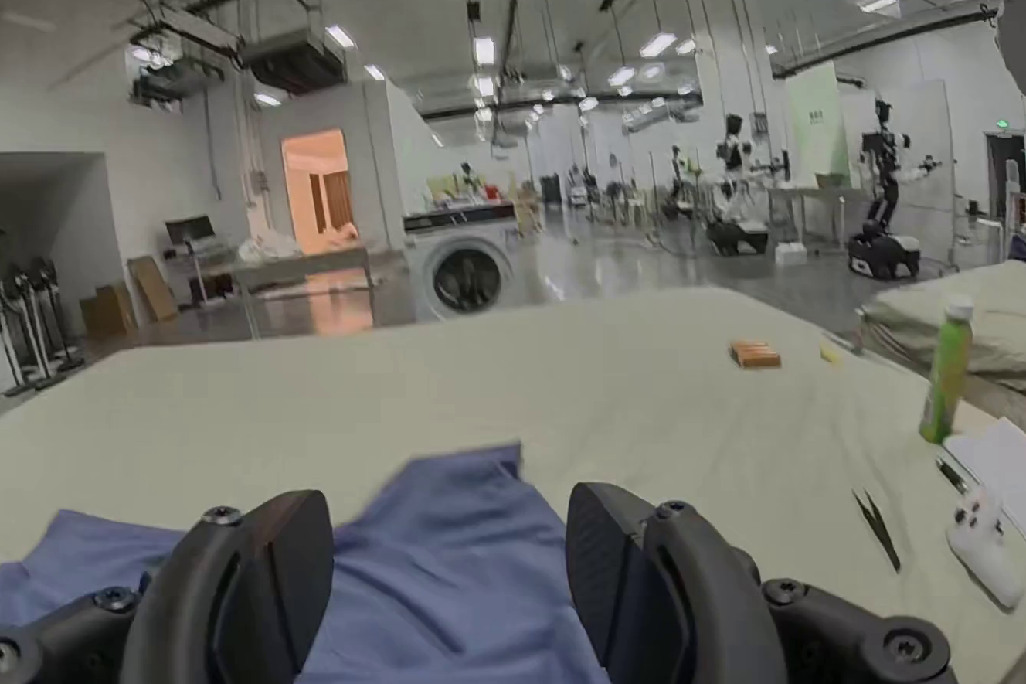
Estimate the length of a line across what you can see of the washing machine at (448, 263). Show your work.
Physical span ≈ 51.8 cm
Edges: (409, 268), (508, 256)
Span in the image = sqrt((508 - 409)^2 + (268 - 256)^2) = 100 px
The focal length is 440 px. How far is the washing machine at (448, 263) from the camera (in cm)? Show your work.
Distance = focal length * physical span / span in the image = 440 * 51.8 / 100 = 227.9 cm
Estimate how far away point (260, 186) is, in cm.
689.4
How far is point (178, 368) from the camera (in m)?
1.061
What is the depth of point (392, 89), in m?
7.084
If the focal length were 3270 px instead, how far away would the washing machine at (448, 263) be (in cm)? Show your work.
Distance = focal length * physical span / span in the image = 3270 * 51.8 / 100 = 1693.9 cm
